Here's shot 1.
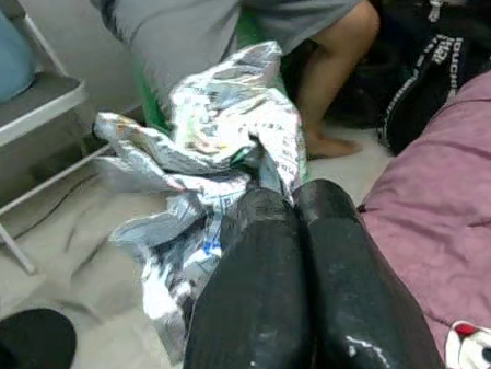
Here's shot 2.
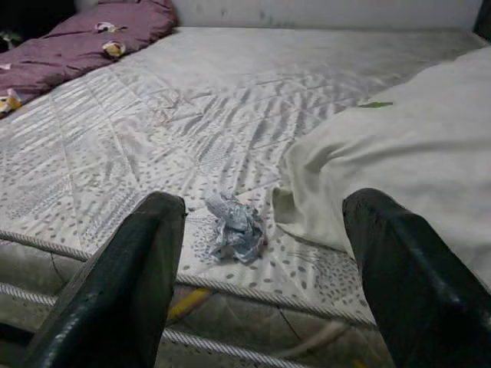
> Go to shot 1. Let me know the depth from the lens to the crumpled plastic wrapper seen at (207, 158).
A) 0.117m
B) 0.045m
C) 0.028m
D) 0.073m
A) 0.117m
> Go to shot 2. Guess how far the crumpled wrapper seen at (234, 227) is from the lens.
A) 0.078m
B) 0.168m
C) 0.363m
C) 0.363m
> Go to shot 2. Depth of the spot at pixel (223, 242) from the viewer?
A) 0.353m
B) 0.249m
A) 0.353m
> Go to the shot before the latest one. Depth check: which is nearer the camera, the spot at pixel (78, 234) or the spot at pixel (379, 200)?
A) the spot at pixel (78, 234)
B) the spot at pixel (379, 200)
B) the spot at pixel (379, 200)
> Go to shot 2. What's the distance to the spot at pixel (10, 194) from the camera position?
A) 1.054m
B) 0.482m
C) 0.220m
B) 0.482m
